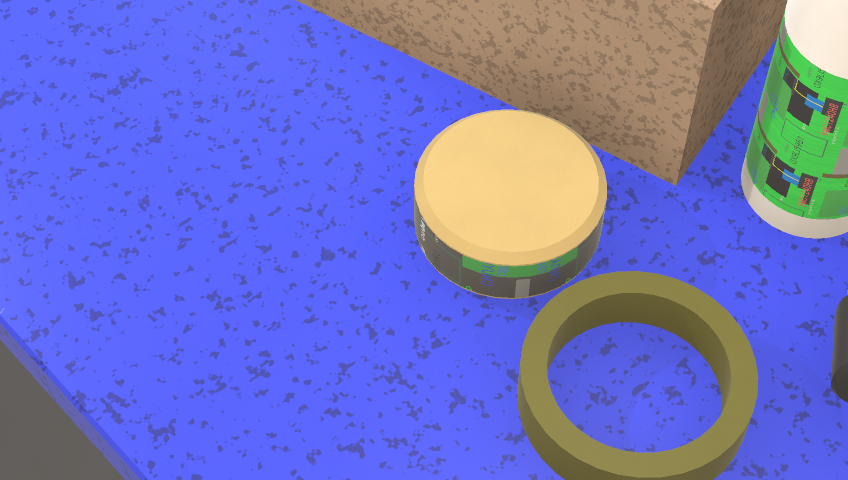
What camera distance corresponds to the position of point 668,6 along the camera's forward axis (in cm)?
67.7

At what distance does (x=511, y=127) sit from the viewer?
0.737 m

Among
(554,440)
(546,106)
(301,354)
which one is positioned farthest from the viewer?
(546,106)

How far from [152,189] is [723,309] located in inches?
10.46

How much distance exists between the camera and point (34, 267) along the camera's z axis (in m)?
0.736

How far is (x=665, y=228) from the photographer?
0.749 m

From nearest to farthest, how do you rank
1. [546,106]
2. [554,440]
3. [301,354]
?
[554,440] < [301,354] < [546,106]

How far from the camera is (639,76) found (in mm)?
720

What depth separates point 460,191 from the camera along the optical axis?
2.352 ft

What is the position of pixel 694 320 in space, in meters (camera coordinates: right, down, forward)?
(0.115, 0.034, 0.699)

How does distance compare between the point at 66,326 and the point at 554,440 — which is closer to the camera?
the point at 554,440

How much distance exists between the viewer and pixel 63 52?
80.7cm

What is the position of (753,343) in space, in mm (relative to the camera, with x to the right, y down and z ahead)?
(143, 45, 715)

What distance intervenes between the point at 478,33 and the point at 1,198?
0.233 metres

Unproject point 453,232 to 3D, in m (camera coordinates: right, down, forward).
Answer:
(0.013, -0.003, 0.705)

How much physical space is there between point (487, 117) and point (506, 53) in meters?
0.039

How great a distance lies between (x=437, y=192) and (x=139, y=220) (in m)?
0.140

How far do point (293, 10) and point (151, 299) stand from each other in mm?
180

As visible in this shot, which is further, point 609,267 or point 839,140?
point 609,267

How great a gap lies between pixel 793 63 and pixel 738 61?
3.35 inches

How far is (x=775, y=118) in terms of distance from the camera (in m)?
0.703

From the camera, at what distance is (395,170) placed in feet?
2.517
